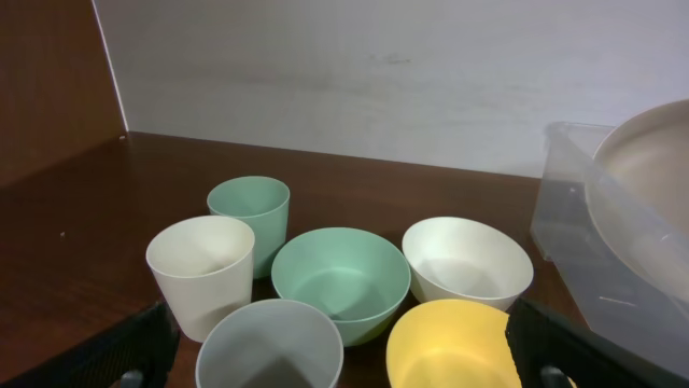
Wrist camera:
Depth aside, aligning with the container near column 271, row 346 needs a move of 4.8 centimeters to the left and 11.8 centimeters down.
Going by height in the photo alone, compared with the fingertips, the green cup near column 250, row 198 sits higher.
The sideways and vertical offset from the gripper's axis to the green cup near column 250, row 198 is 10.2 centimeters to the left and 9.6 centimeters down.
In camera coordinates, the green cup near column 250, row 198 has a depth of 37.3 centimeters.
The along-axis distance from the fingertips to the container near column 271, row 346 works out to 9.1 centimeters.
